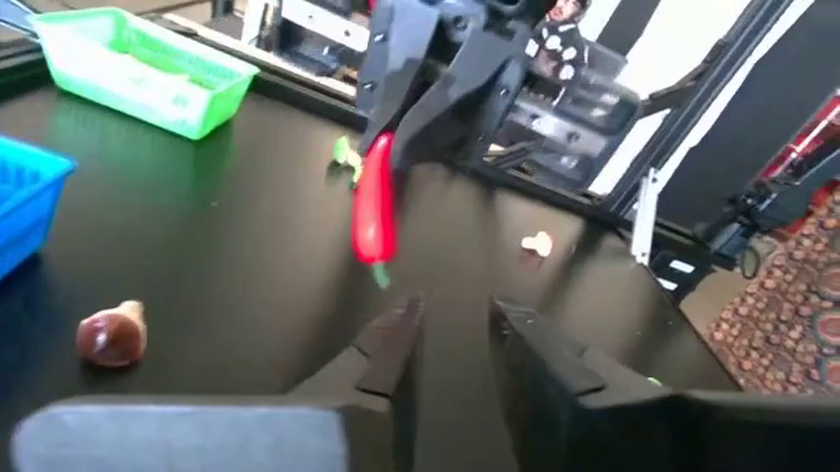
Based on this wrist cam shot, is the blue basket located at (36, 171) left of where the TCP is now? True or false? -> True
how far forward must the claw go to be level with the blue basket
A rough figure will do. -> 13 centimeters
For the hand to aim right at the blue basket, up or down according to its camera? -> Up
